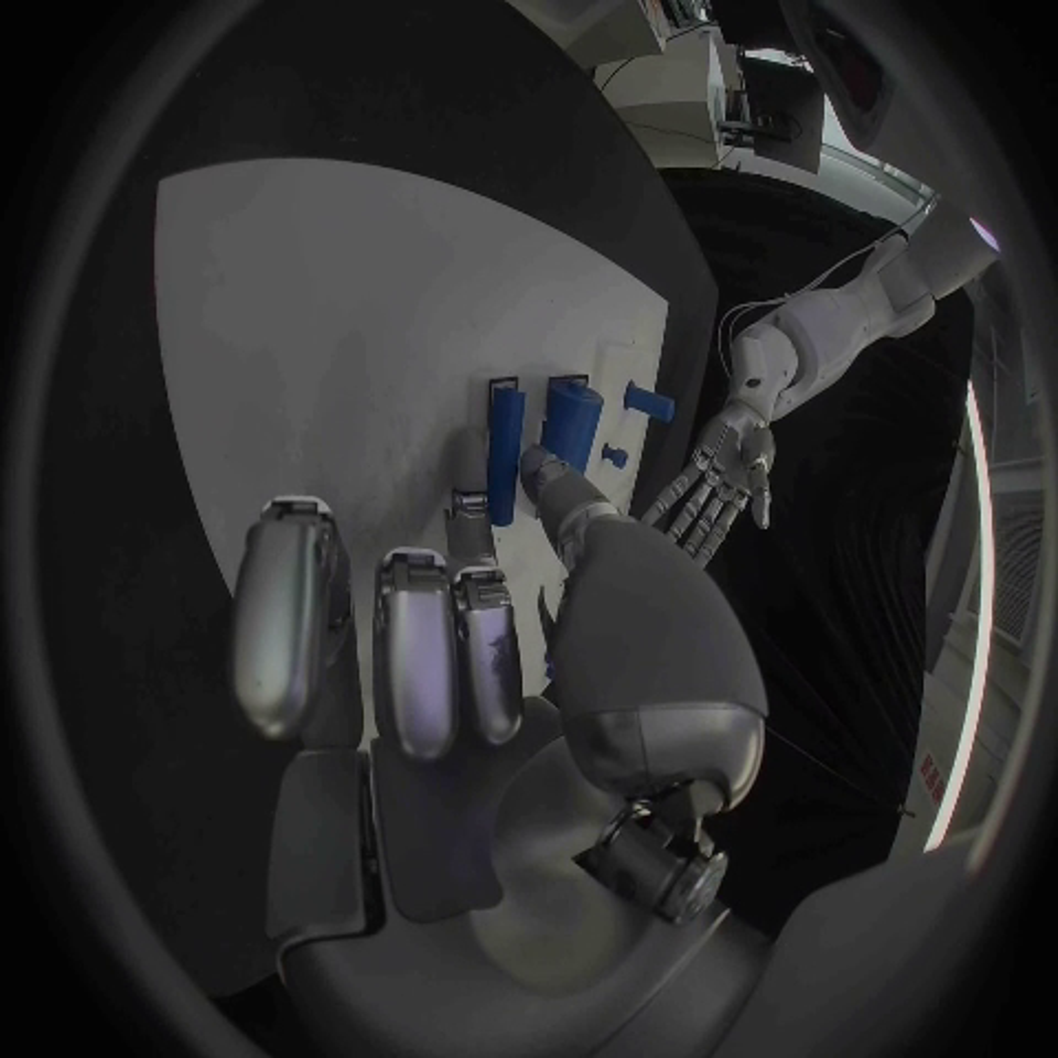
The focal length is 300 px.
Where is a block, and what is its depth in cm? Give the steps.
Location: (574, 419)
Edge pixels: (548, 419), (595, 431)
Apparent size = √((595 - 548)² + (431 - 419)²) = 49 px
Actual size ≈ 2.6 cm
Distance = focal length · actual size / apparent size = 300 · 2.6 / 49 = 15.9 cm
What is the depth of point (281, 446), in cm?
8.3
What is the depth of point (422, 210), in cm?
8.9
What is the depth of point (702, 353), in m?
0.492
